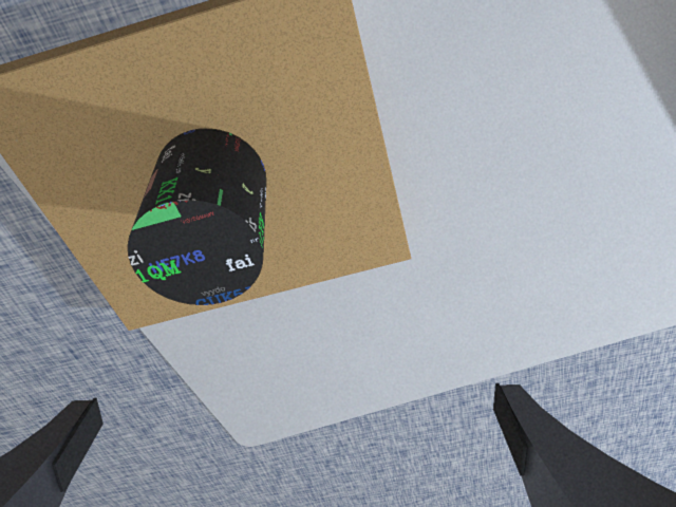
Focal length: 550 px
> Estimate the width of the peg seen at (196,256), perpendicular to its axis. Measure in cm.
About 4.8cm
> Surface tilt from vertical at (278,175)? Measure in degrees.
About 90°
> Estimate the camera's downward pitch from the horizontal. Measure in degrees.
About 52°
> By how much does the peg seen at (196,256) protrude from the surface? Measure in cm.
About 5.6cm
